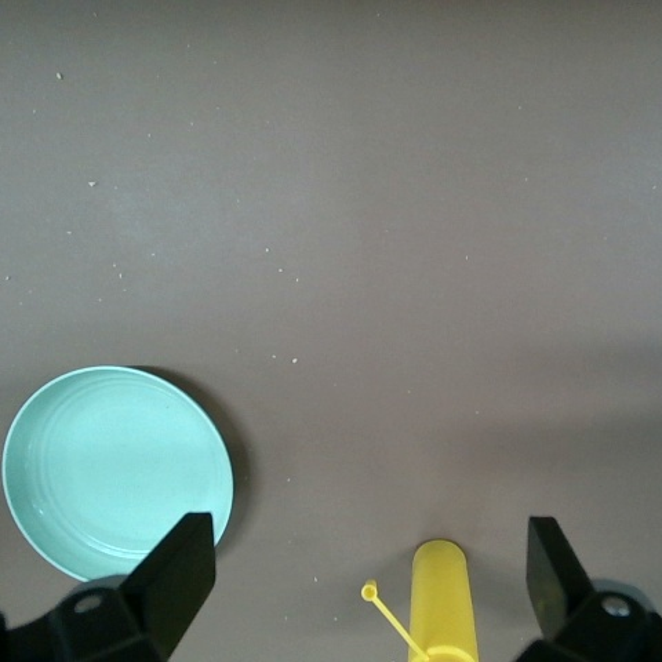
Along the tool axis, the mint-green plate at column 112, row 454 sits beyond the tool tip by 30 cm.
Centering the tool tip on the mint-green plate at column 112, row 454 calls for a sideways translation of 25 cm left.
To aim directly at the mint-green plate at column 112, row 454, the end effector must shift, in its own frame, down.
